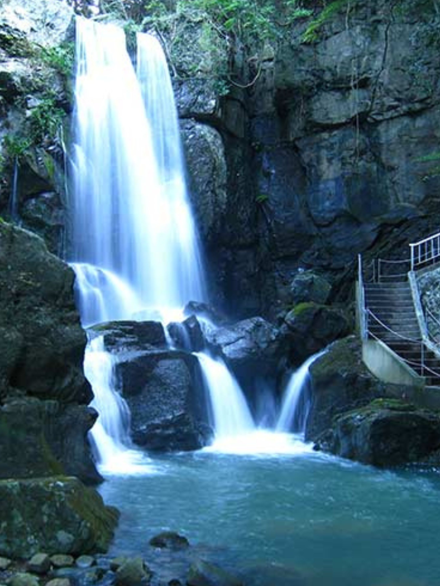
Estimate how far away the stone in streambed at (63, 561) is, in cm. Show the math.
Edge pixels: (51, 561), (74, 561)
Actual size ≈ 25.0 cm
Size in the image = 74 − 51 = 23 px
Focal length ≈ 670 px
Distance = focal length × actual size / size in the image = 670 × 25.0 / 23 = 728.3 cm
